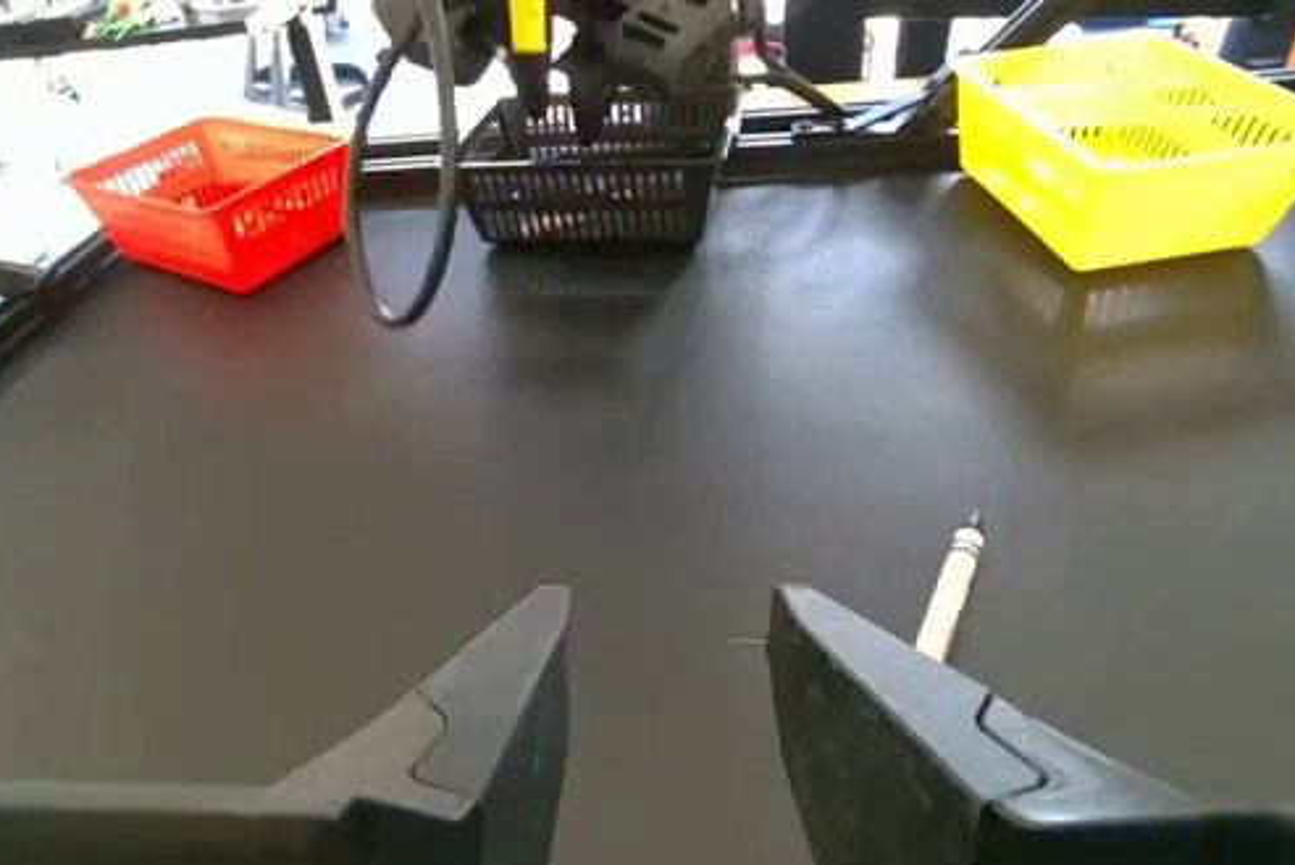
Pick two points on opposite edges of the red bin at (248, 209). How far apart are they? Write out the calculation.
Actual size ≈ 17.0 cm
Edge pixels: (69, 181), (341, 221)
Apparent size = sqrt((341 - 69)^2 + (221 - 181)^2) = 275 px
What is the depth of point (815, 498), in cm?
30.3
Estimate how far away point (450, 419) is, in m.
0.369
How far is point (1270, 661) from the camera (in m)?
0.233
